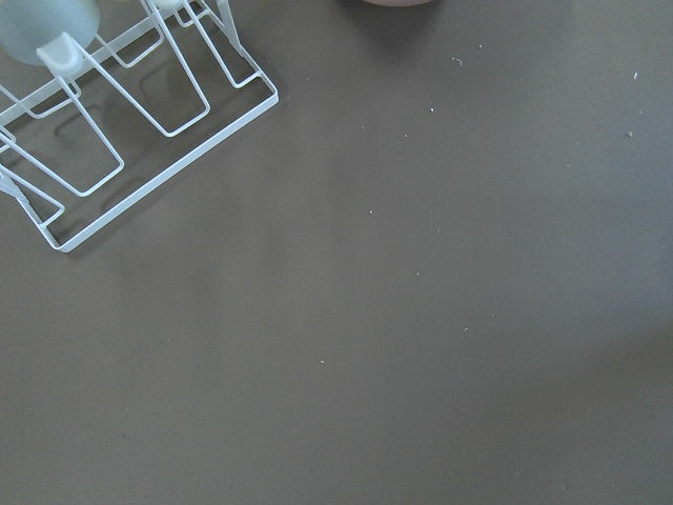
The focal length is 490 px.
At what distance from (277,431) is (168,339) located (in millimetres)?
114

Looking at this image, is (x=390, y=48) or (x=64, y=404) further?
(x=390, y=48)

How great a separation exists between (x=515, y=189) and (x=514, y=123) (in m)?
0.062

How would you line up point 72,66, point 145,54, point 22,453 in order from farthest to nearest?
point 145,54
point 22,453
point 72,66

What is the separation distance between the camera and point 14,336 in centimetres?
39.1

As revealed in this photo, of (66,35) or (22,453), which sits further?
(22,453)

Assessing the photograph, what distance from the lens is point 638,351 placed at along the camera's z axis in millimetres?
405

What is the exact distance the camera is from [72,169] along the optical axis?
0.417 metres

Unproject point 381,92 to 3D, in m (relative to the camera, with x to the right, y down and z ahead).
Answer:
(0.040, -0.147, 0.440)

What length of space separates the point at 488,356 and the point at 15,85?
18.49 inches

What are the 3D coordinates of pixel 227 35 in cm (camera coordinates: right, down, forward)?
(-9.6, -19.4, 43.2)

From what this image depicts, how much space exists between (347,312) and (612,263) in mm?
231

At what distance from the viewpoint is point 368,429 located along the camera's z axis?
0.387m

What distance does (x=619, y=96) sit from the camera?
44.7 cm

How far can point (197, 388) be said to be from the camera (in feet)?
1.275

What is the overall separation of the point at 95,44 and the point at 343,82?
22.1cm

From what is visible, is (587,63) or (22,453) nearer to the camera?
(22,453)

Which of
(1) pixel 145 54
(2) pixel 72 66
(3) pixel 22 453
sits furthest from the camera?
(1) pixel 145 54

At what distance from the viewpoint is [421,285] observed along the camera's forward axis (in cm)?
40.9

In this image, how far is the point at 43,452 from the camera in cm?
37.6

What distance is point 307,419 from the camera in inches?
15.24

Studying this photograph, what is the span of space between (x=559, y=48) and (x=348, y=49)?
0.197 m

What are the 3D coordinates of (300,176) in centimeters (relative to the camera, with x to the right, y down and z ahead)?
(-3.2, -6.8, 42.3)
